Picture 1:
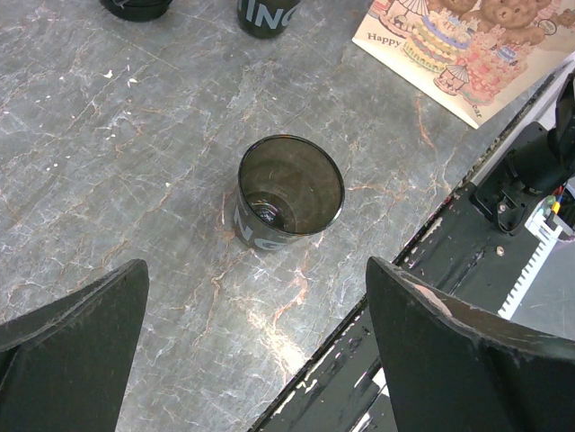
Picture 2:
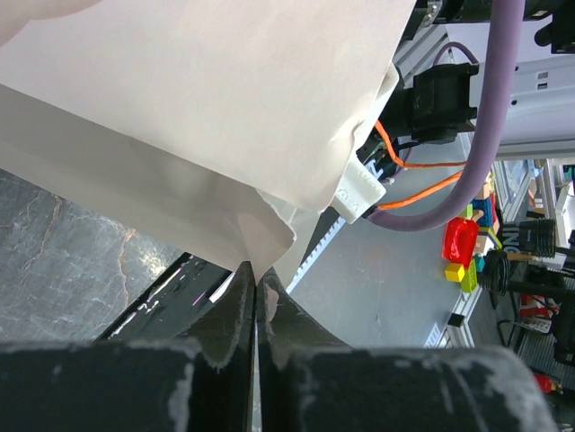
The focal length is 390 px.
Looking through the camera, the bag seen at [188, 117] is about 0.11 m away.
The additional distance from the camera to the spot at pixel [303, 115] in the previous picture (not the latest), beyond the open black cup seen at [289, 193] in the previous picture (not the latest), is 0.07 m.
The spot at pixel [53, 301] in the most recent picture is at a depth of 0.28 m.
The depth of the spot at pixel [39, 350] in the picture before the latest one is 0.07 m.
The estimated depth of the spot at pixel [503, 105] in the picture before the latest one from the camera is 0.50 m.
